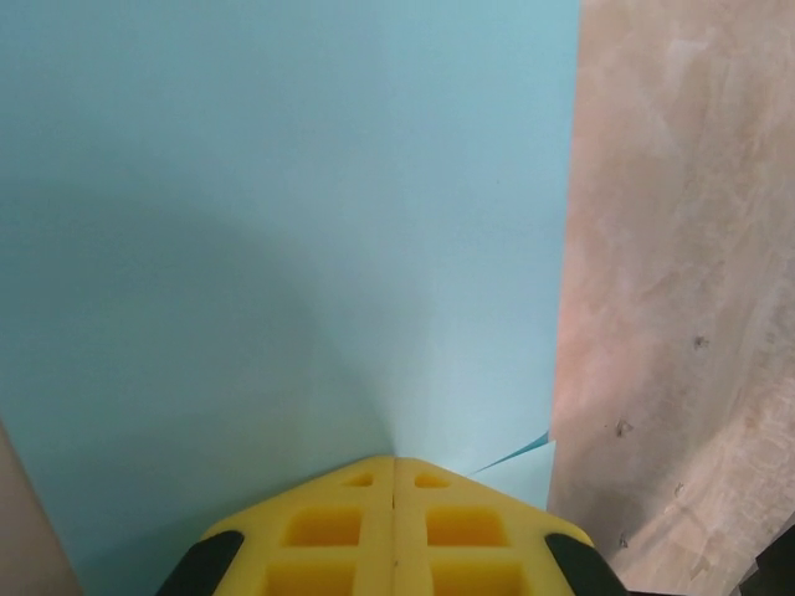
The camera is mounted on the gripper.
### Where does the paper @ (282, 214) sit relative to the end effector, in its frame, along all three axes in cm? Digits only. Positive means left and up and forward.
(+1.6, +5.3, -0.1)

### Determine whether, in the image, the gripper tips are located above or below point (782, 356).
below

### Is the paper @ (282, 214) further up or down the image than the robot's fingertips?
up

